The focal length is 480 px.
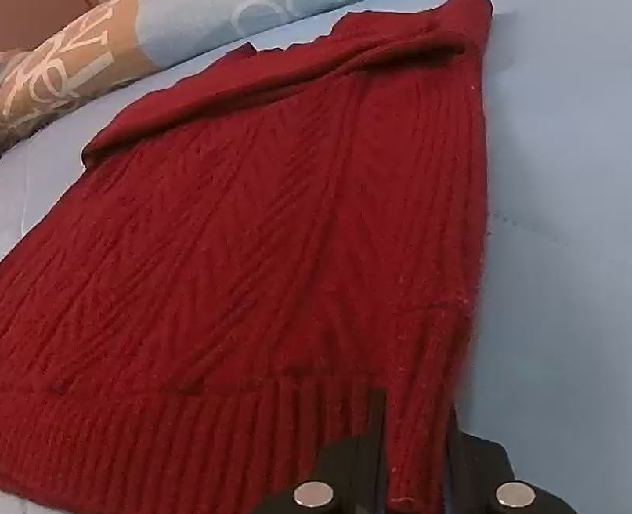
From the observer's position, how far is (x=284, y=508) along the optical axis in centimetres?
7.3

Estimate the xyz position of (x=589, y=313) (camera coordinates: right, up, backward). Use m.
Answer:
(0.089, -0.018, -0.140)

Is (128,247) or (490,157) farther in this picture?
(128,247)

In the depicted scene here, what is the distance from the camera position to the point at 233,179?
11.19 inches

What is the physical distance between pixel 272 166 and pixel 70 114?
905 millimetres

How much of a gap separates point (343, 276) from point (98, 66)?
2.989ft

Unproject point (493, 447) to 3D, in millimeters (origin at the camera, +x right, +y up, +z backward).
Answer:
(35, -38, -86)

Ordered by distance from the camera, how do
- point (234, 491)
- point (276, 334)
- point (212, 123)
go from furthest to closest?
point (212, 123)
point (276, 334)
point (234, 491)

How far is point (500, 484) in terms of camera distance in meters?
0.075

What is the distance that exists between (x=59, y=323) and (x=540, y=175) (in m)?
0.260

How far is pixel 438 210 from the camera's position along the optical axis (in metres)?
0.181

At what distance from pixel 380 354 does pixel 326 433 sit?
0.093 ft

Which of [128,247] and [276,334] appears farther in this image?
[128,247]

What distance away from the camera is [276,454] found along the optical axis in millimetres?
131

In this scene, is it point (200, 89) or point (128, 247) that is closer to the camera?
point (128, 247)

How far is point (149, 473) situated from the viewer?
0.470 ft

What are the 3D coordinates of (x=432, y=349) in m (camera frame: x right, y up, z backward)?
(0.031, -0.024, -0.124)

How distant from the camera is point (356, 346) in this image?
14.5 centimetres

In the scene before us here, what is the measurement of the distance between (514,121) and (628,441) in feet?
0.649

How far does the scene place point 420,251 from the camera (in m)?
0.164

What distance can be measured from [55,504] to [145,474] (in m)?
0.053

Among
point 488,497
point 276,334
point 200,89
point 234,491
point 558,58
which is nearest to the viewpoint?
point 488,497

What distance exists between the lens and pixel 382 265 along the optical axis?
6.71 inches
